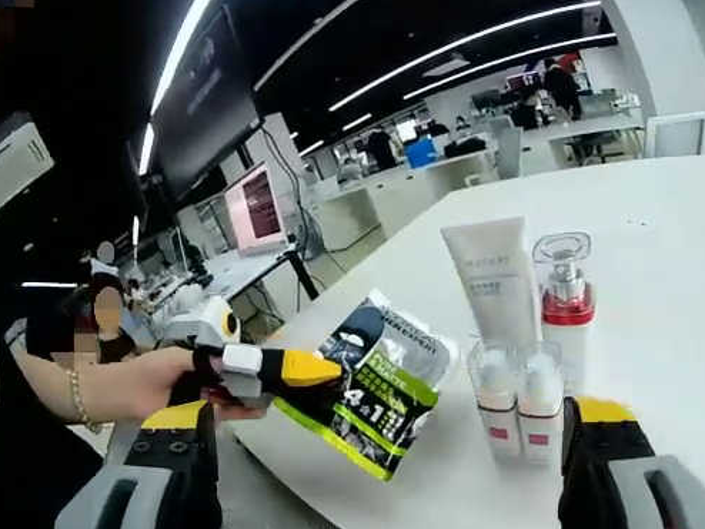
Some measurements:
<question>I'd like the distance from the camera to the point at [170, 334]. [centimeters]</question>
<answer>25 cm</answer>
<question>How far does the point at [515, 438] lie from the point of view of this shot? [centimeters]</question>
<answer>17 cm</answer>
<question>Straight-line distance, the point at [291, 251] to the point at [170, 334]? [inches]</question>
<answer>21 in</answer>
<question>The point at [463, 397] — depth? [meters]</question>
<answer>0.28 m</answer>
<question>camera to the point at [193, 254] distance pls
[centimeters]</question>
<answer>139 cm</answer>
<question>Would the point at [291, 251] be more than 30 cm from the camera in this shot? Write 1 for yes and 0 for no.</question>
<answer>1</answer>
